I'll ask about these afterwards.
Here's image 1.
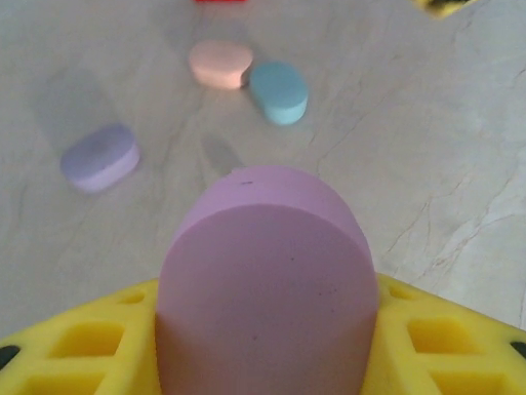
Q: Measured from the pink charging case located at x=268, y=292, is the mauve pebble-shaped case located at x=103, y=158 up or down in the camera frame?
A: up
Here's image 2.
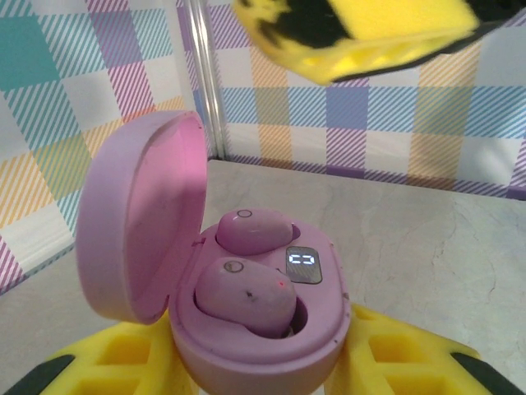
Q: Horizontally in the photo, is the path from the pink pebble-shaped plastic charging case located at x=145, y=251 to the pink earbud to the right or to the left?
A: right
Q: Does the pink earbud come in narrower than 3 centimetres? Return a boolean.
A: true
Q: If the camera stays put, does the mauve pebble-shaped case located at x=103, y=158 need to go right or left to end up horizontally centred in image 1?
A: right
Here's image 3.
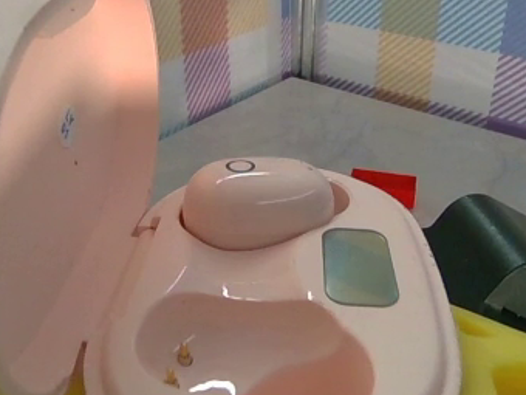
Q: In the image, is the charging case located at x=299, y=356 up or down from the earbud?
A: down
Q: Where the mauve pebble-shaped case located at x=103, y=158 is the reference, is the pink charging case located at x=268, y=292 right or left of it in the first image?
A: right
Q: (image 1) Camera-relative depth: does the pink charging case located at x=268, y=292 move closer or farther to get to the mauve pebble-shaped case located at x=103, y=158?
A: farther
